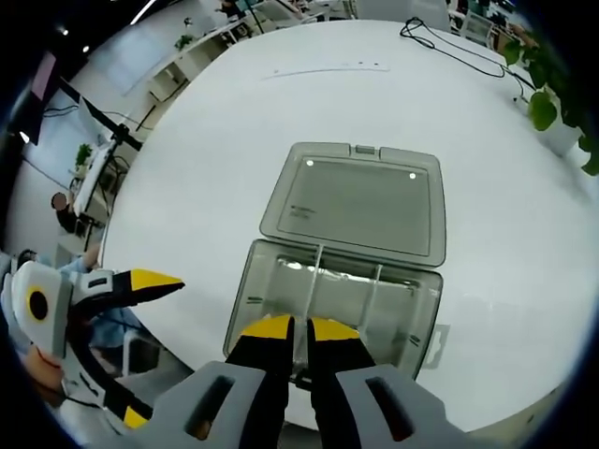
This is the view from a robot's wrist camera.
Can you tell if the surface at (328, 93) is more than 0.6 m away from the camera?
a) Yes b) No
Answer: b
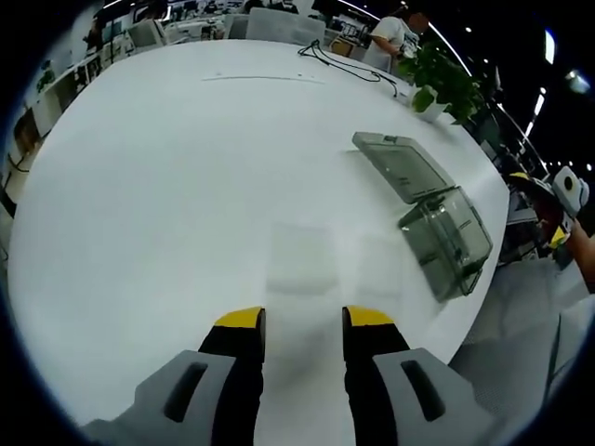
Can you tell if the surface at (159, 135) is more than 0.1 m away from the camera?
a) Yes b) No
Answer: a
